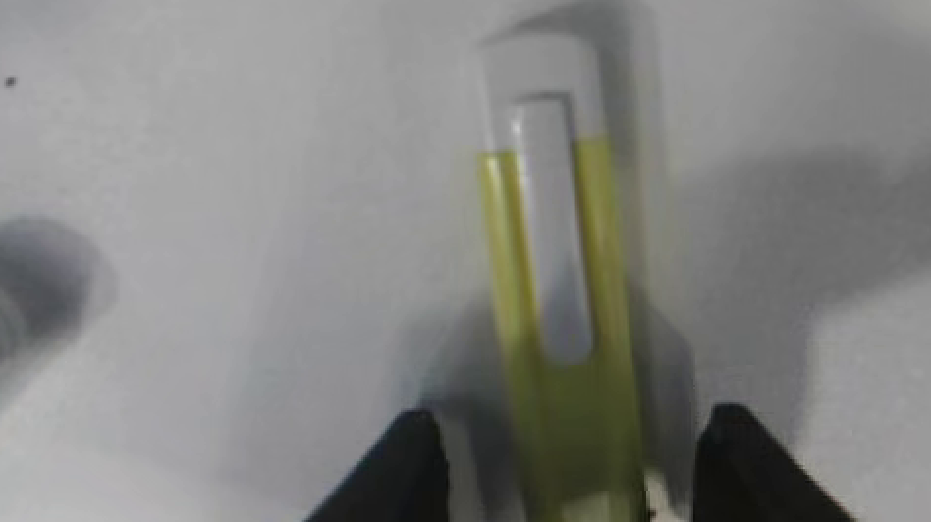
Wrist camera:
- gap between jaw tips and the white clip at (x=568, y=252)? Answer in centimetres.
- I'd put it at 2.7 cm.
